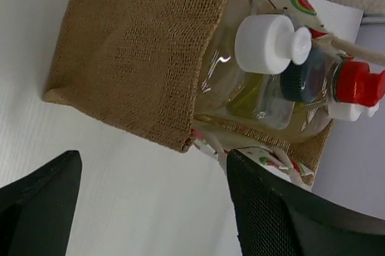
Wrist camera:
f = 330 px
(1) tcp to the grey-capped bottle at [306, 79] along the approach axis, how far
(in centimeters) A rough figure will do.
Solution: About 6 cm.
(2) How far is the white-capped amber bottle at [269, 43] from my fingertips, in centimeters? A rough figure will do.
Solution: I'd put it at 8 cm.
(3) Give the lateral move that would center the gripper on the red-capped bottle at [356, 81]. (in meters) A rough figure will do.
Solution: 0.14 m to the right, roughly.
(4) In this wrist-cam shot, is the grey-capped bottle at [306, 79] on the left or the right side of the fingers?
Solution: Right, I think.
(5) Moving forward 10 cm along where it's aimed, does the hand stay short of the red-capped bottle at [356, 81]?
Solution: No
